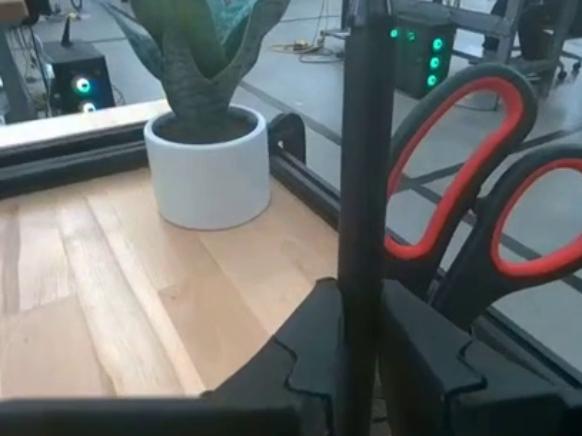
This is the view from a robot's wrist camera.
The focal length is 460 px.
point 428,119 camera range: 15 centimetres.
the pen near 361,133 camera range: 9 centimetres.
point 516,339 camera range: 26 centimetres.
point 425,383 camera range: 7 centimetres.
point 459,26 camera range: 301 centimetres.
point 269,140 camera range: 47 centimetres.
